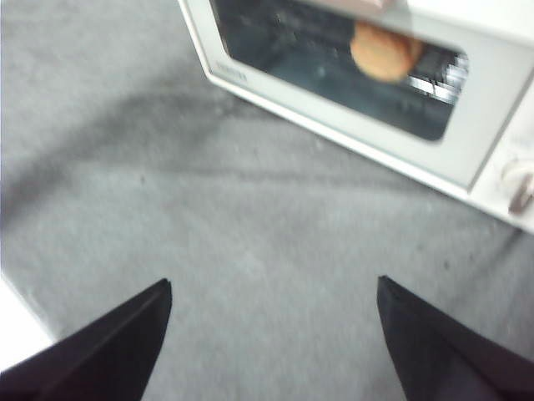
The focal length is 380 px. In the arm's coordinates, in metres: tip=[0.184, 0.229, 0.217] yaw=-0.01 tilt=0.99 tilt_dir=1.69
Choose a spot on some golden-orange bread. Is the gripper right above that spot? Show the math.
Golden-orange bread: at (385, 54)
Where the gripper would land: (321, 387)
Error right in the picture ≈ 0.068 m
Error up in the picture ≈ 0.190 m
Picture right, in the arm's axes = (cos(yaw), sin(yaw)) = (cos(-0.01), sin(-0.01)) = (1.000, -0.010)
Picture up, in the arm's axes = (-sin(yaw), cos(yaw)) = (0.010, 1.000)
Move = error right × picture right + error up × picture up = 0.068 × (1.000, -0.010) + 0.190 × (0.010, 1.000) = (0.070, 0.189) m
New position = tip + move = (0.184, 0.229) + (0.070, 0.189) = (0.254, 0.418) m
Distance to move = √(0.070² + 0.189²) = 0.202 m
Lined up (within 0.02 m)? 0.202 ≥ 0.02, so no
